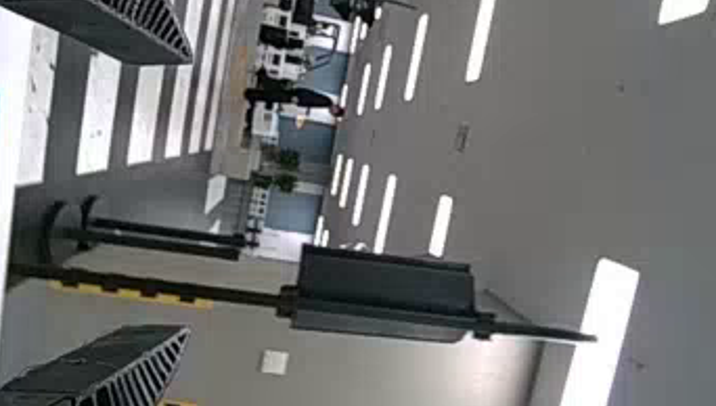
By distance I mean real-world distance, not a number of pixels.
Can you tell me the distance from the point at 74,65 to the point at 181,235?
3.303 feet

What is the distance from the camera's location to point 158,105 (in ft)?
10.86

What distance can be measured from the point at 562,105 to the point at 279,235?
6.93 m

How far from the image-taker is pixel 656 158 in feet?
6.61

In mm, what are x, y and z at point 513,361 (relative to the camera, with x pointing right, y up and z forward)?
(880, -893, 2571)

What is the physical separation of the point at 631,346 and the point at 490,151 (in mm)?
1920

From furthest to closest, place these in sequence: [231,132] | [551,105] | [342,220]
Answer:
[342,220] > [231,132] > [551,105]

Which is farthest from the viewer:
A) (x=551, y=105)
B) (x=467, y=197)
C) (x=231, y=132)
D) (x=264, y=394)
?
(x=231, y=132)

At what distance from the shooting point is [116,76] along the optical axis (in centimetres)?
250.1

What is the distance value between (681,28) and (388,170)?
4.82 metres

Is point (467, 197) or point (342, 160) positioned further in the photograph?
point (342, 160)

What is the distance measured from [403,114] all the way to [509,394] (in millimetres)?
4484

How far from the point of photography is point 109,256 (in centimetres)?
238.0

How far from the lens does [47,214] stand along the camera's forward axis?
6.623 feet

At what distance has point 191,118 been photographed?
4433 mm

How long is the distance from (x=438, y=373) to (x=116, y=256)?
184.9cm

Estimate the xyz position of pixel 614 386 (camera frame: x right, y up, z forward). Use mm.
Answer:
(1155, -826, 2045)

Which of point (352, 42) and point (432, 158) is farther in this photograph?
point (352, 42)

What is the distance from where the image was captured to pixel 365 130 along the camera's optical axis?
8595mm

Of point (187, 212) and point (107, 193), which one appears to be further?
point (187, 212)

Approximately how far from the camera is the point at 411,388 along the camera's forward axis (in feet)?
8.21

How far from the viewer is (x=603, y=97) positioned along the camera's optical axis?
2.40m

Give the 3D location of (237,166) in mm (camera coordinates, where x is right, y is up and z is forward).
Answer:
(-1690, 518, 6344)
